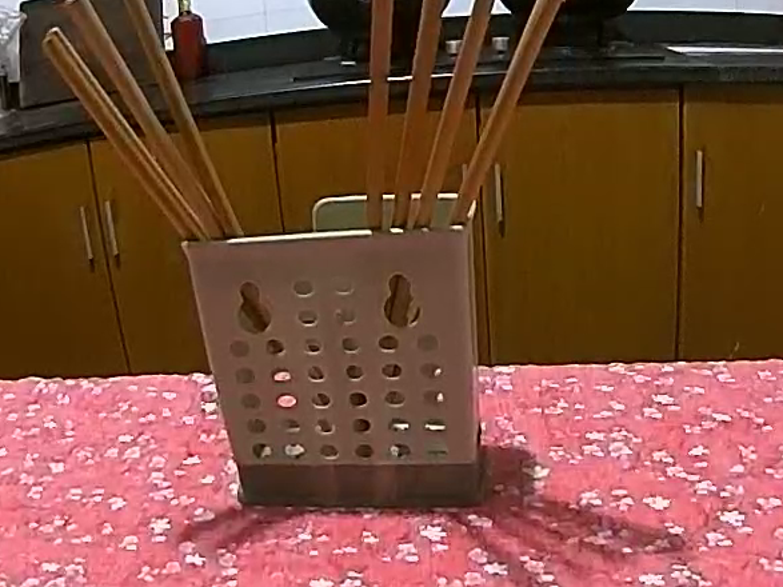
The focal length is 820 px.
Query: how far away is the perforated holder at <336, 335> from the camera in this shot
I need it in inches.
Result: 14.6 inches.
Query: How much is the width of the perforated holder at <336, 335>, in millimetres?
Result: 128 millimetres.
